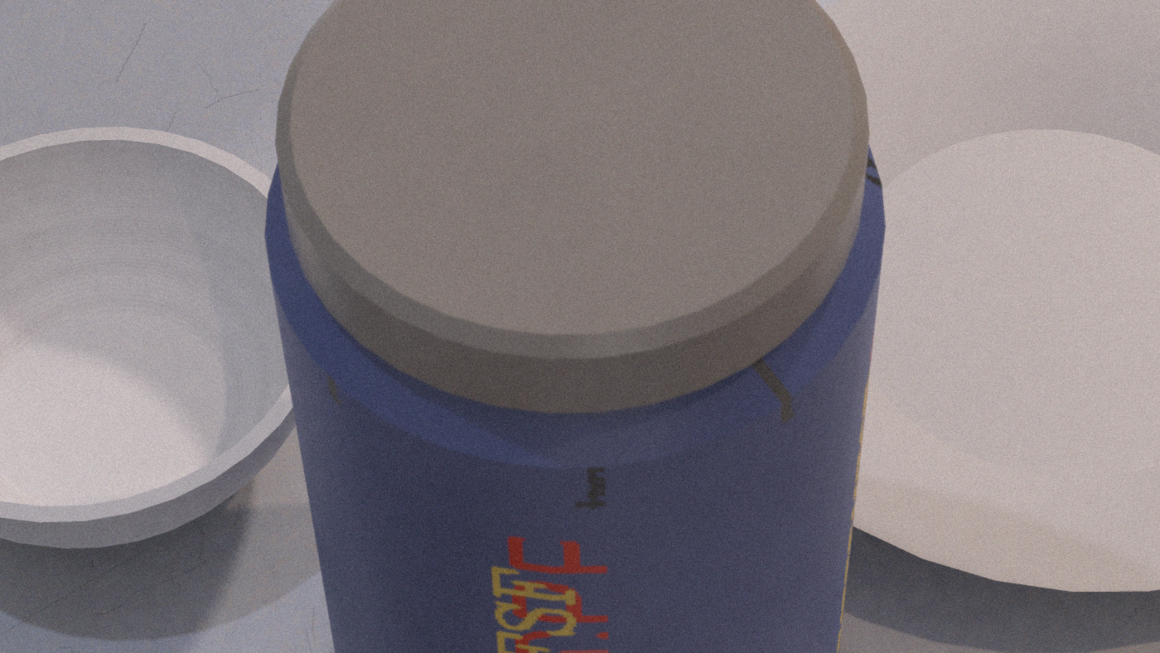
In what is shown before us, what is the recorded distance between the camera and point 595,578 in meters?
0.365

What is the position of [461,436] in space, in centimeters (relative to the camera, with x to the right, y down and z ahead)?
(-1.4, 1.3, 34.6)

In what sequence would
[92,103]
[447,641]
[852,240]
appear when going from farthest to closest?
1. [92,103]
2. [447,641]
3. [852,240]

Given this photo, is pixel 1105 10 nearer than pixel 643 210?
No

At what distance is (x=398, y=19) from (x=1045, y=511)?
0.168 meters

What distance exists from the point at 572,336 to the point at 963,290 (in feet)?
0.637

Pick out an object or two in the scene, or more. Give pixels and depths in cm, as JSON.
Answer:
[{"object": "jar", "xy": [577, 321], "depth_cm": 33.3}]

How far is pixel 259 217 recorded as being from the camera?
498mm

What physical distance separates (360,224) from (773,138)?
0.051 metres

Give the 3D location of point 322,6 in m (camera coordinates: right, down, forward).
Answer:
(-0.050, -0.063, 0.562)

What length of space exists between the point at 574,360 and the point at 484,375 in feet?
0.039

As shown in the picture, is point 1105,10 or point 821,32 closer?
point 821,32

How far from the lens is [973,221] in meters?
0.522

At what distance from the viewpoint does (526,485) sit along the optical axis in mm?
349

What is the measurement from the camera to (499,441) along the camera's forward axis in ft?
1.132

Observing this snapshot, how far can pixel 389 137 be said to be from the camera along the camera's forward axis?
0.350 metres

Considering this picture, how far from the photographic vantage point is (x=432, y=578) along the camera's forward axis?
14.75 inches

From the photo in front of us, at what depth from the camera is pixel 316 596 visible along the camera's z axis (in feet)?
1.581
